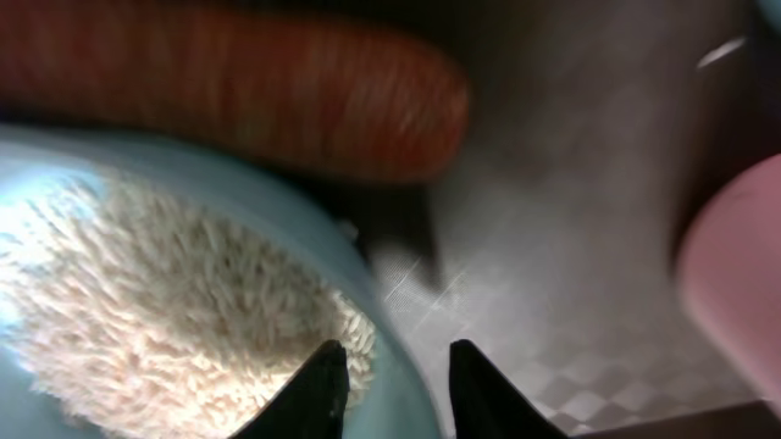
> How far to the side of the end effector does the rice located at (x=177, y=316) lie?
left 0.050 m
